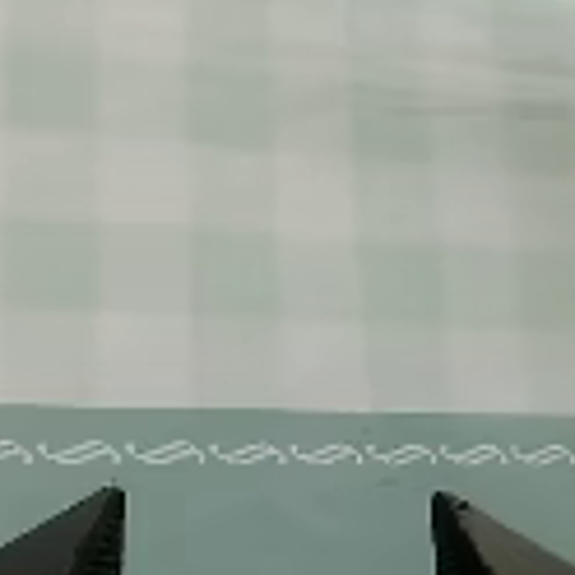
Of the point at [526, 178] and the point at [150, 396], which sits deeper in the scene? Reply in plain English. The point at [526, 178] sits farther back.
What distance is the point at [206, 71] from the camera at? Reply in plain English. The depth is 50.2 centimeters.
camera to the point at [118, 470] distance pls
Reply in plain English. 43.7 centimeters, roughly.
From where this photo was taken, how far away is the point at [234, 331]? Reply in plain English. I'd estimate 46.9 centimeters.
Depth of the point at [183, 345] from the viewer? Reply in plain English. 46.1 centimeters from the camera.
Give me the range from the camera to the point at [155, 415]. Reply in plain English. The point at [155, 415] sits about 44.8 centimeters away.
